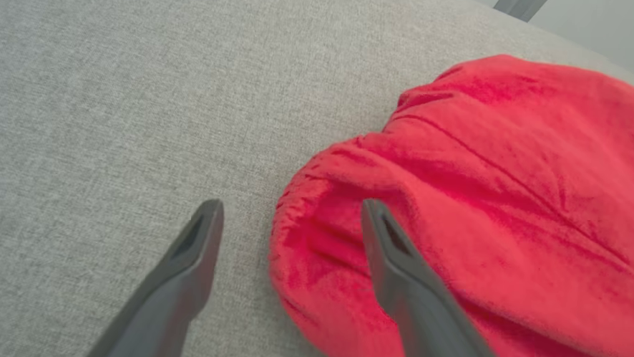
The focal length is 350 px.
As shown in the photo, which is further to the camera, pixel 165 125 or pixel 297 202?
pixel 165 125

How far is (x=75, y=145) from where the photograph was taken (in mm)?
138

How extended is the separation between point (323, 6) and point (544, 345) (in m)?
0.226

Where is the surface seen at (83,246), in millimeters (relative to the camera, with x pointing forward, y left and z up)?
(121, 87, -26)

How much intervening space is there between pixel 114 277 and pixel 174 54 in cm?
11.9

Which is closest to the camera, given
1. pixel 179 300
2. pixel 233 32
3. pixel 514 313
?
pixel 179 300

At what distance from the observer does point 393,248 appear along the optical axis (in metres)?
0.087

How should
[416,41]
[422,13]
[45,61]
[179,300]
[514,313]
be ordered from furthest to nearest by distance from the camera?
[422,13] → [416,41] → [45,61] → [514,313] → [179,300]

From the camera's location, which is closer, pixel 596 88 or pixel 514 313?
pixel 514 313

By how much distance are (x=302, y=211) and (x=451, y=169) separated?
0.059 m

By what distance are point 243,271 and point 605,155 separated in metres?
0.161

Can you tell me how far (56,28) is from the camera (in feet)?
0.552

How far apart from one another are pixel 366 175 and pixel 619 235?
99 millimetres

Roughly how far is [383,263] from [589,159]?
0.401 ft

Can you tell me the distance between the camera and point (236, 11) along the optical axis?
0.214 meters

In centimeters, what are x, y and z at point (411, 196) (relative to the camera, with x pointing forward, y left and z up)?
(12.0, -3.1, -0.6)

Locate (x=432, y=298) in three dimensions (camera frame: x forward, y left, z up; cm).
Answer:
(7.4, -2.4, -2.5)

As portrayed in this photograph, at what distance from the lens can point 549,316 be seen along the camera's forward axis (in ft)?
0.396

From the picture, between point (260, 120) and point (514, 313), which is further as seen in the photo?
point (260, 120)

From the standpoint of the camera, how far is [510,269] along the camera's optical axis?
0.410ft

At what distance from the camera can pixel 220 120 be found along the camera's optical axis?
0.547ft

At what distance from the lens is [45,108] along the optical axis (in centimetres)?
14.3

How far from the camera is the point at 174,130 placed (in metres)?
0.156
